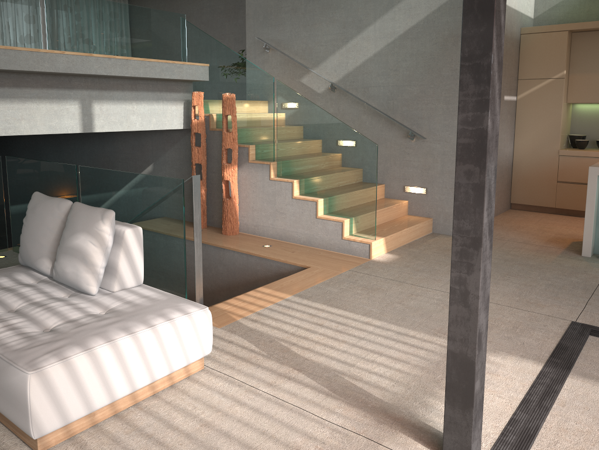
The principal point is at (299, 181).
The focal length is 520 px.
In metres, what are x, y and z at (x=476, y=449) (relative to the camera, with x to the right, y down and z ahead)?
(0.74, 1.12, 2.16)

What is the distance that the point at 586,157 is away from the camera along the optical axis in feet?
22.5

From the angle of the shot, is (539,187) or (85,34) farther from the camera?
(539,187)

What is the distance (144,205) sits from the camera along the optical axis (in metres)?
3.80

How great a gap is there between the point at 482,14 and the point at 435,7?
4238 millimetres

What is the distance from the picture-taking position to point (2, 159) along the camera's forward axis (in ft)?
32.6

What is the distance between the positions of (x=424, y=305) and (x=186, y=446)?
7.11ft

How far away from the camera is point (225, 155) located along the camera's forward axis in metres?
5.94

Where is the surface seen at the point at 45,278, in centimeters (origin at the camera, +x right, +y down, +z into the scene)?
(-162, 62, 330)

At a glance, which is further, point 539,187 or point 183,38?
point 539,187

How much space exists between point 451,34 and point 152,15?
131 inches

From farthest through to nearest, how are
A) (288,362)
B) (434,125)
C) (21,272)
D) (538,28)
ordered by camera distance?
1. (538,28)
2. (434,125)
3. (21,272)
4. (288,362)

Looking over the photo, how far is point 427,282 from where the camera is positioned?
4.39m

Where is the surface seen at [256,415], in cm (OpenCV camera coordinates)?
(-21, 112, 248)

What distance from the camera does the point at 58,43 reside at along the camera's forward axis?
492 cm

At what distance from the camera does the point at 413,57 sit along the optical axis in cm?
605

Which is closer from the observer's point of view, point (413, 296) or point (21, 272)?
point (21, 272)

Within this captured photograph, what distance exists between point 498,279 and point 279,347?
7.39ft

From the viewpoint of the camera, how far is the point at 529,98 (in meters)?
7.22

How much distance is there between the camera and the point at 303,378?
9.25 ft

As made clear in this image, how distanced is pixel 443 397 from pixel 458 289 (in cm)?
89

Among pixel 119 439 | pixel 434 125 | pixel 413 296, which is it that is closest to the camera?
pixel 119 439

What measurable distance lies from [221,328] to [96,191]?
161 cm
